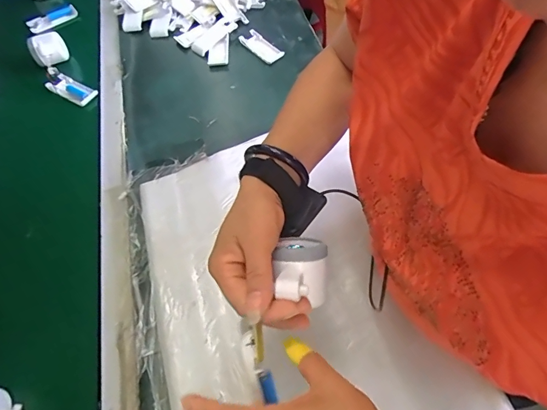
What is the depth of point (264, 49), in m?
0.78
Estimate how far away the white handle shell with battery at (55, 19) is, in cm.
86.5
